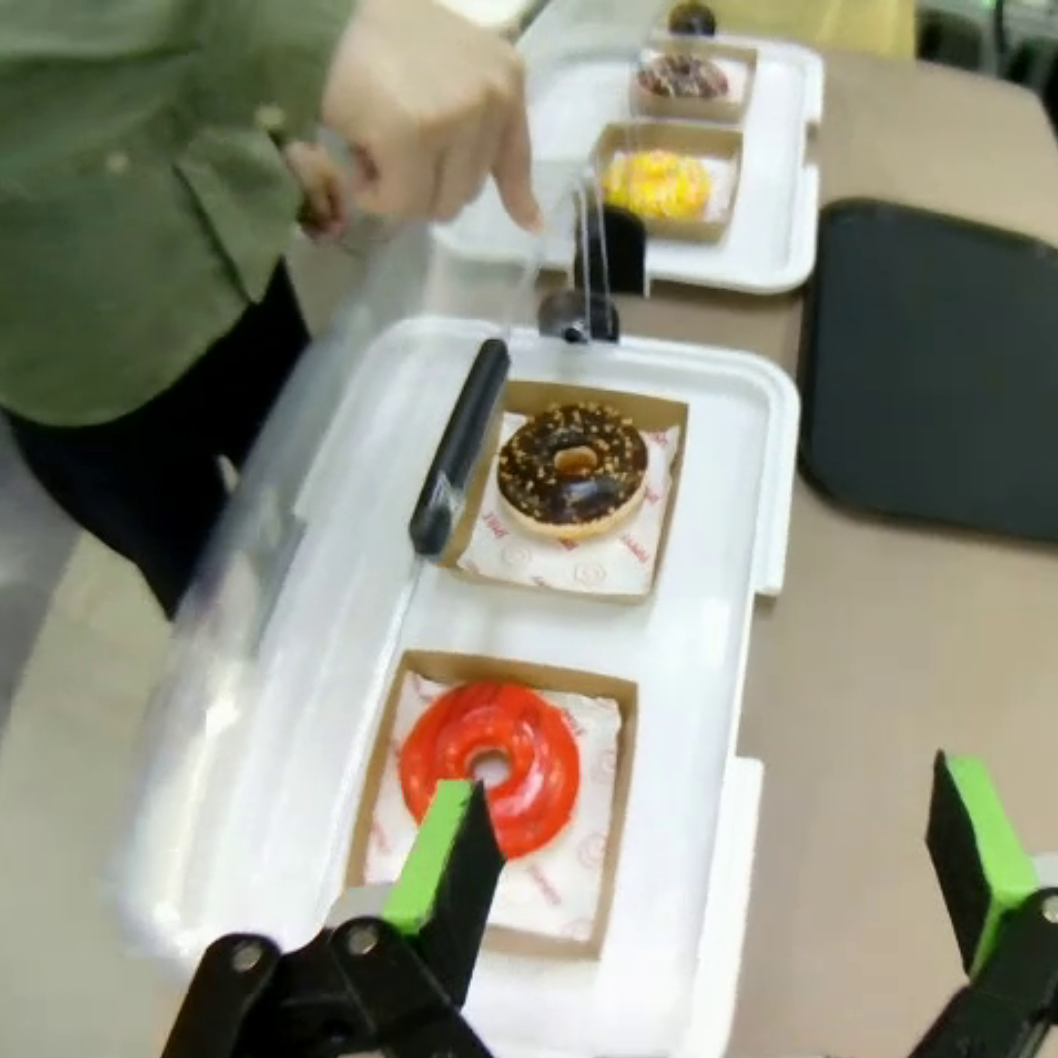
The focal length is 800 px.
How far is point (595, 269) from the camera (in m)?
0.504
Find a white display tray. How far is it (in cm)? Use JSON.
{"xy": [766, 253], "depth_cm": 62.8}
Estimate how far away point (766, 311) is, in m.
0.602
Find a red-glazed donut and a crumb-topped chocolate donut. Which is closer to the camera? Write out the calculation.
Red-glazed donut: pixel (480, 719), depth: about 39.4 cm
Crumb-topped chocolate donut: pixel (573, 466), depth: about 49.7 cm
Depths: 39.4 < 49.7
Closer to the camera: red-glazed donut
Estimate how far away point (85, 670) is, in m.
1.321
